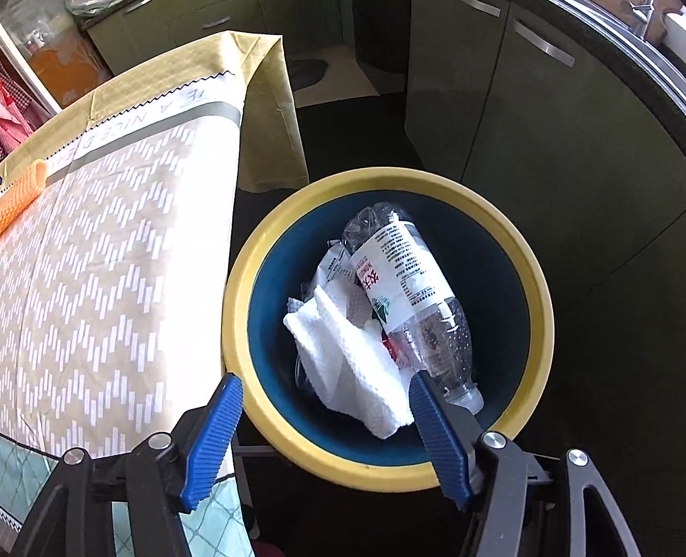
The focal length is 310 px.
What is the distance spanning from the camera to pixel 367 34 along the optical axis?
1030mm

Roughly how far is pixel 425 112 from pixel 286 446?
3.087ft

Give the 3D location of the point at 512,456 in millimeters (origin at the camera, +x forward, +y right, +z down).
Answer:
(62, 45, 44)

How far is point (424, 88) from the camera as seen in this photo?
764 mm

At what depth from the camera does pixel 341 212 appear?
0.254 metres

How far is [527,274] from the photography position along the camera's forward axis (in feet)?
0.661

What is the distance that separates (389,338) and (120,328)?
0.192 m

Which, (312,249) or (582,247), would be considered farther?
(582,247)

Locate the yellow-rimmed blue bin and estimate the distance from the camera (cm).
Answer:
(254, 282), 21.6 cm

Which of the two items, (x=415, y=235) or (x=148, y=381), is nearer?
(x=148, y=381)

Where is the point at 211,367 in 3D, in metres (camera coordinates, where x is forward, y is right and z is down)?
(0.166, -0.076, 0.051)

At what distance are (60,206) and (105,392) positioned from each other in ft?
0.675

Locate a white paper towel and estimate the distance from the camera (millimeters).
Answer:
(350,364), 219 millimeters

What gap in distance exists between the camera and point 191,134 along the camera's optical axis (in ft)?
0.703

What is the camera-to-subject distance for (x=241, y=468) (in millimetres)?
707

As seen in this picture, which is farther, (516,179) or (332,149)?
(332,149)

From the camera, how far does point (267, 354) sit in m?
0.225

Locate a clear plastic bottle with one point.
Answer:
(411, 292)

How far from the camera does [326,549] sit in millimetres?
603

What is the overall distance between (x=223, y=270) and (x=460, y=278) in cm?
20.0
